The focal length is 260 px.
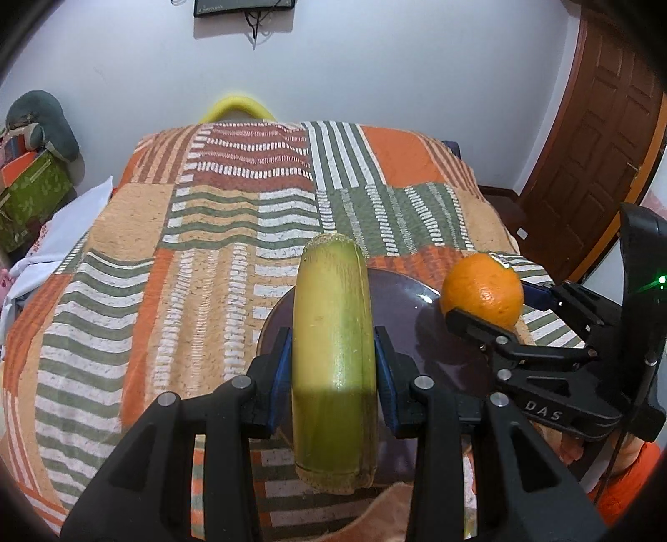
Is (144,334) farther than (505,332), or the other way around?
(144,334)

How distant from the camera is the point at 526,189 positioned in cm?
158.9

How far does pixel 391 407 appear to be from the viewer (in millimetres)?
73

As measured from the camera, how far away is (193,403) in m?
0.07

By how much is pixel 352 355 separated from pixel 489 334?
8.9 cm

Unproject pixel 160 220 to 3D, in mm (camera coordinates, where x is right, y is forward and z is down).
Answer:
(-212, 257, -59)

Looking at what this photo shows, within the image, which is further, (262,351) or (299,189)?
(299,189)

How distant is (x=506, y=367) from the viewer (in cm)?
10.1

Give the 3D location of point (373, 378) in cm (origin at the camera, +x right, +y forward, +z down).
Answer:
(1.5, 9.5, 4.4)

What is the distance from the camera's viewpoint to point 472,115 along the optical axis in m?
1.17

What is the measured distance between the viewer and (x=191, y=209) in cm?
26.9

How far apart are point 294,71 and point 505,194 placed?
73.07 inches

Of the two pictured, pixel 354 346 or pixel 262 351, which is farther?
pixel 262 351

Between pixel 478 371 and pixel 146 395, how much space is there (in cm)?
27.3

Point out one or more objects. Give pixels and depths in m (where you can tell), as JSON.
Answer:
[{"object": "thick yellow-green cane-like stalk", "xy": [332, 359], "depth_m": 0.095}, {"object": "wooden door", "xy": [600, 138]}, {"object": "dark purple plate", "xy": [400, 309], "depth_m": 0.227}]

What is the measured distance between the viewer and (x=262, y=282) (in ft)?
0.77

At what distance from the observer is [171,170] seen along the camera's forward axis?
291 millimetres

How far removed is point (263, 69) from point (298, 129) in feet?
2.39
